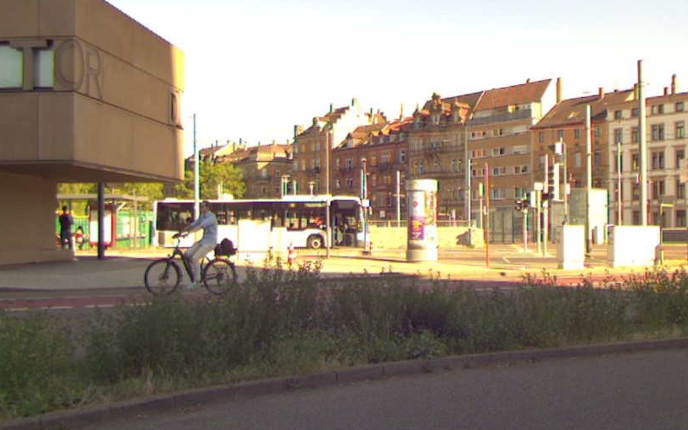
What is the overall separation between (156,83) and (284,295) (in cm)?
2103

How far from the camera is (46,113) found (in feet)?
74.0

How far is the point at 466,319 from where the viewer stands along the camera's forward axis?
28.6ft

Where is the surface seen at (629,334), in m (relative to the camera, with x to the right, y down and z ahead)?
(3.24, 1.30, 9.26)

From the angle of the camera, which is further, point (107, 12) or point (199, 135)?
point (199, 135)

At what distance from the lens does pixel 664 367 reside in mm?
7843

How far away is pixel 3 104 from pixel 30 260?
5.24 metres

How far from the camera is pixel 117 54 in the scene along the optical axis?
84.0ft

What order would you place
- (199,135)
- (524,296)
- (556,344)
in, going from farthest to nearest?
(199,135) > (524,296) > (556,344)

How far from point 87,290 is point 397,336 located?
30.5 ft

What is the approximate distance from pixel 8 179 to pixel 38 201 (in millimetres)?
1992

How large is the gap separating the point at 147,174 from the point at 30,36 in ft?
26.5

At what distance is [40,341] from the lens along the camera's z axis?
7.90 m

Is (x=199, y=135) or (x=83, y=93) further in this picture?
(x=199, y=135)

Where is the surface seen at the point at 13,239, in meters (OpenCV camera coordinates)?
(-10.29, 0.75, 26.41)

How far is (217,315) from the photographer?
7822 mm

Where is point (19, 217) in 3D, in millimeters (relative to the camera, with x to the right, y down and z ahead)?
(-10237, 71, 26789)

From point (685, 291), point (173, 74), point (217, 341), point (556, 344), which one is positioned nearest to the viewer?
point (217, 341)

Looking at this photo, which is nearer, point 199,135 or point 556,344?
point 556,344

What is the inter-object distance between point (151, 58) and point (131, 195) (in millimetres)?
17403

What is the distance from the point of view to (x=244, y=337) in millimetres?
7896

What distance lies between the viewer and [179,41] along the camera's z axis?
31.3 meters

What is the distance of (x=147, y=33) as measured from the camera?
2795 cm
